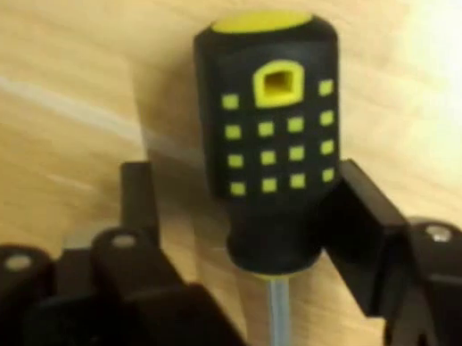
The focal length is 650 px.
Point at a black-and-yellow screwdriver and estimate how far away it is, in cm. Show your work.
Pixel: (267, 52)
Opposite edges: (210, 186), (337, 173)
Apparent size = √((337 - 210)² + (186 - 173)²) = 128 px
Actual size ≈ 3.1 cm
Depth = focal length × actual size / apparent size = 650 × 3.1 / 128 = 15.7 cm
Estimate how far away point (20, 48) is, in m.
0.18
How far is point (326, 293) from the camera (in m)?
0.20
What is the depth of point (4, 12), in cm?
18.1
